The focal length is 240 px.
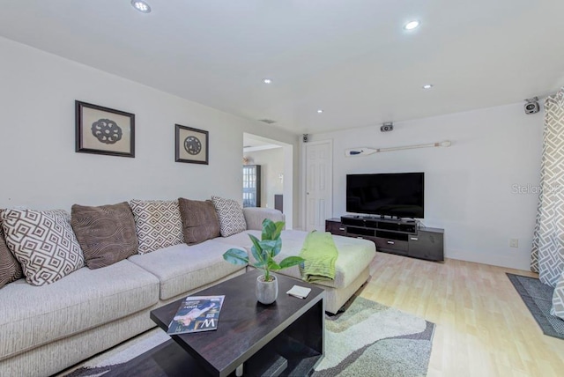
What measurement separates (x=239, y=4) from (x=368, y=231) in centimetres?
352

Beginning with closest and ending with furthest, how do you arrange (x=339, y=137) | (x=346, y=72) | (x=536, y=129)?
1. (x=346, y=72)
2. (x=536, y=129)
3. (x=339, y=137)

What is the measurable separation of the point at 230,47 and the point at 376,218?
339 centimetres

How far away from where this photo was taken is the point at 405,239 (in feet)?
11.7

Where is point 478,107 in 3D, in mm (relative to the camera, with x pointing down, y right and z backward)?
(-1119, 2691, -3227)

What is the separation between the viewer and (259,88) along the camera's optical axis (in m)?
2.65

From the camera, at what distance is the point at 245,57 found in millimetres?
2021

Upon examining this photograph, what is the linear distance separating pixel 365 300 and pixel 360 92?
2.24 m

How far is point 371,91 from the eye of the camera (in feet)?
8.90

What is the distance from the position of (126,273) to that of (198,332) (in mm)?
927

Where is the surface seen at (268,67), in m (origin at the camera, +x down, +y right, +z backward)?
(-1.12, -0.13, -2.17)

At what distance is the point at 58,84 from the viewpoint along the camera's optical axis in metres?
2.04

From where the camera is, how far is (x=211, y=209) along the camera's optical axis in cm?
275

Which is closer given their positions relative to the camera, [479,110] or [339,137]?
[479,110]

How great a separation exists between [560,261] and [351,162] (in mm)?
2883

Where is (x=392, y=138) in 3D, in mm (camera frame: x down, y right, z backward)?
(-858, 1906, -4051)

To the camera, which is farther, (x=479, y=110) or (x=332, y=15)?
(x=479, y=110)

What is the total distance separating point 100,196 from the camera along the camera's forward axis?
7.52 ft

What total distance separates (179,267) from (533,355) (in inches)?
97.0

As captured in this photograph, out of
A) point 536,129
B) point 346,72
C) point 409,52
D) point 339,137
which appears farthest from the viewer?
point 339,137

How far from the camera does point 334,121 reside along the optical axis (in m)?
3.98

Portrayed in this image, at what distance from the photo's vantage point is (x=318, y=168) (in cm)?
498

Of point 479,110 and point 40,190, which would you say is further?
point 479,110
